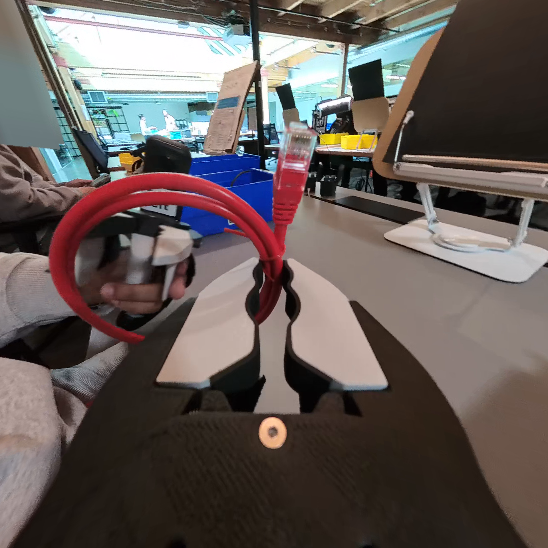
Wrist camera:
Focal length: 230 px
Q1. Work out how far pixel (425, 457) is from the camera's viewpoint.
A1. 0.051 m

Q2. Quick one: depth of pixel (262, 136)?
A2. 1.623 m

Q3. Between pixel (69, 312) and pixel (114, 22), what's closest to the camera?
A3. Pixel (69, 312)

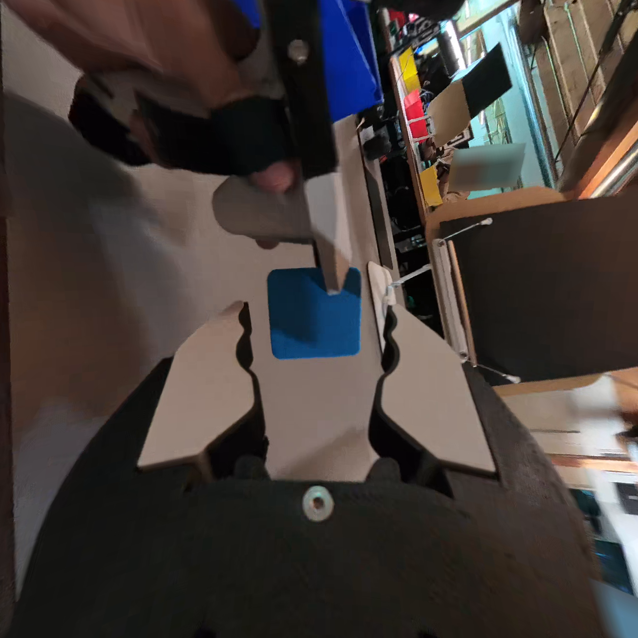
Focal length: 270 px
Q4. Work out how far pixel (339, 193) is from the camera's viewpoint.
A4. 0.113 m

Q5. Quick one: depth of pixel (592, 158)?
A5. 4.120 m

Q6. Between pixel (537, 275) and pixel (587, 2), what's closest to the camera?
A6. Pixel (537, 275)

